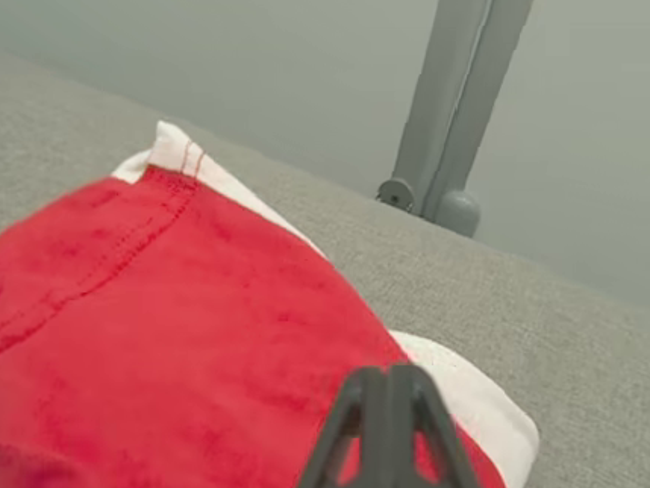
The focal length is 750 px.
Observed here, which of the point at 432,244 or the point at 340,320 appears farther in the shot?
the point at 432,244

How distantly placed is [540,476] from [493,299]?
0.108 meters

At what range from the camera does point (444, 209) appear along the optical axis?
0.719 meters

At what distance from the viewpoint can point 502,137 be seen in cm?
67.3

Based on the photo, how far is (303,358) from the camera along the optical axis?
0.200m

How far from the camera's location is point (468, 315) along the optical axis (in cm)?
32.0

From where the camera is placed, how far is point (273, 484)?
0.160m

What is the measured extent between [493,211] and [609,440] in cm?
45.1

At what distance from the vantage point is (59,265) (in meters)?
0.201

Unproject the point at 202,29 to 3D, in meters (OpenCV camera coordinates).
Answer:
(-0.112, -0.196, 0.725)

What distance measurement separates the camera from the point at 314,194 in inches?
15.39

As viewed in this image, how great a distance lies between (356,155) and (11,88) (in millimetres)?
366

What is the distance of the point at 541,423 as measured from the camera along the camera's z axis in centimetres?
26.8

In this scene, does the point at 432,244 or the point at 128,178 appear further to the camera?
the point at 432,244

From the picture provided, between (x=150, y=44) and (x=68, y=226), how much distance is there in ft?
1.901

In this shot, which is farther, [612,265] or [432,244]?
[612,265]

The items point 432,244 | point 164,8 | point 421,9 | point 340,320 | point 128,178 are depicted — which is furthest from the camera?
point 164,8

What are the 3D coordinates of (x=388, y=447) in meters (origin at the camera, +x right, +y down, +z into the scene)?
(0.007, 0.024, 0.084)

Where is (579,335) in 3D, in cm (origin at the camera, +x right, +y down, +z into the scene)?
(11.6, 4.2, 33.1)

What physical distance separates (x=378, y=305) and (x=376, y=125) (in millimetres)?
413

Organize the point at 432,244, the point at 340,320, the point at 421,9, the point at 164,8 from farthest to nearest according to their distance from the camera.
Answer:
the point at 164,8
the point at 421,9
the point at 432,244
the point at 340,320

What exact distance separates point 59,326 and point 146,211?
0.177 ft

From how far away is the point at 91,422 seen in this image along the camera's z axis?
155mm
